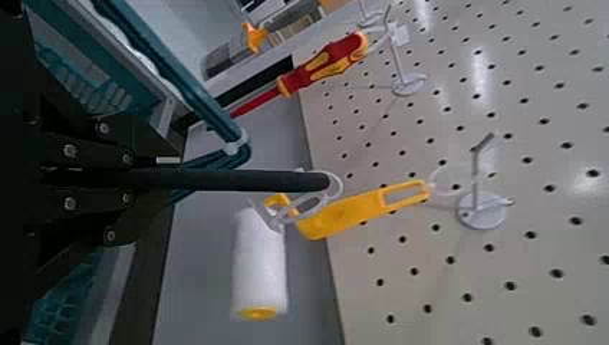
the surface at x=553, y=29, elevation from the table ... 2.6 centimeters
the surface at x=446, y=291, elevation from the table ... 2.8 centimeters
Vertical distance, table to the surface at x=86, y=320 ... 16.6 centimeters
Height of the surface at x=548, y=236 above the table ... 2.7 centimeters
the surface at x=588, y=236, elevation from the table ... 2.7 centimeters
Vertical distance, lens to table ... 28.5 centimeters
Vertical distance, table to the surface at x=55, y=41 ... 25.5 centimeters
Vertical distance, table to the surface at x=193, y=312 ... 0.0 centimeters
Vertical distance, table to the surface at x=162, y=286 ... 0.0 centimeters
